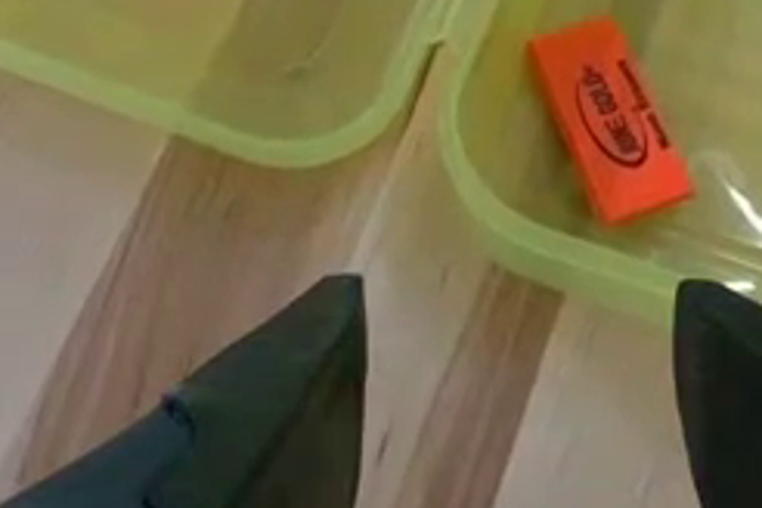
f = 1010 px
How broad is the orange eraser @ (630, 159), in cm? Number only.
2.0
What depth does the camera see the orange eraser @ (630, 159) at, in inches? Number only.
8.4
